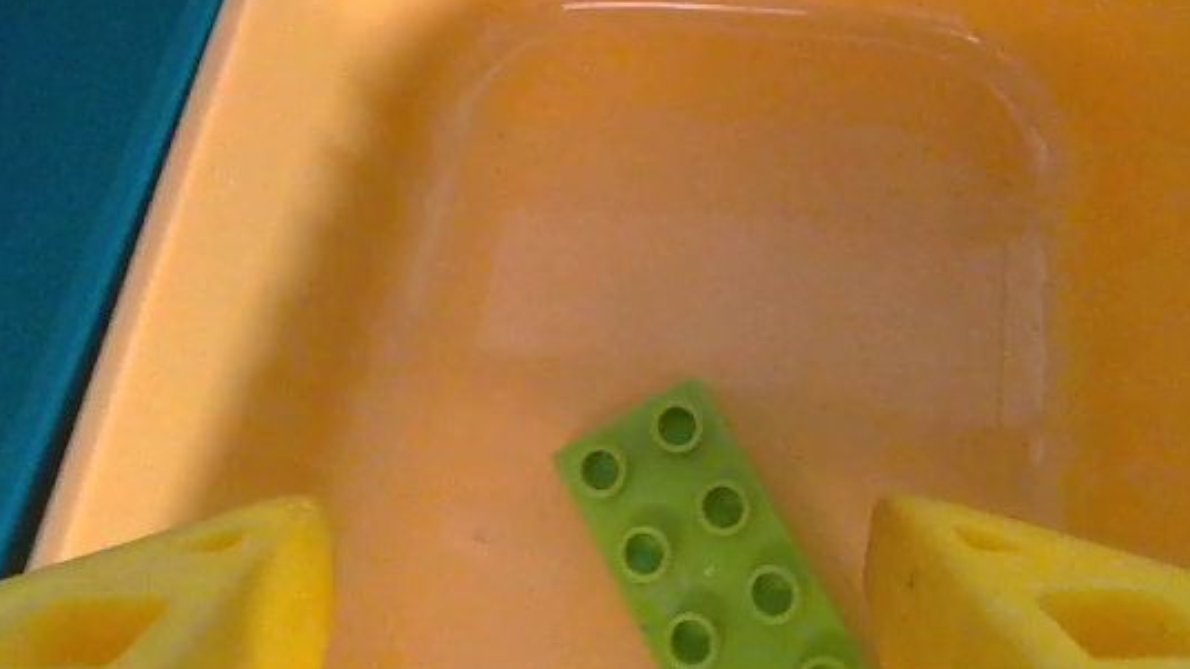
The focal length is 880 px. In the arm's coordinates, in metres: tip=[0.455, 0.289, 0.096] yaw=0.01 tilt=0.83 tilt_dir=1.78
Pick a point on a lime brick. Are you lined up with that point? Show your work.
Lime brick: at (719, 579)
Where the gripper would land if lowered vertically: (681, 539)
Gap right in the image ≈ 0.006 m
Gap up in the image ≈ -0.006 m
Image right, in the arm's axes = (cos(yaw), sin(yaw)) = (cos(0.01), sin(0.01)) = (1.000, 0.010)
Image up, in the arm's axes = (-sin(yaw), cos(yaw)) = (-0.010, 1.000)
Move = gap right × image right + gap up × image up = 0.006 × (1.000, 0.010) + (-0.006) × (-0.010, 1.000) = (0.006, -0.006) m
Target = tip + move = (0.455, 0.289) + (0.006, -0.006) = (0.461, 0.283) m
Length of the move = √(0.006² + (-0.006)²) = 0.008 m
Lined up (within 0.02 m)? 0.008 < 0.02, so yes
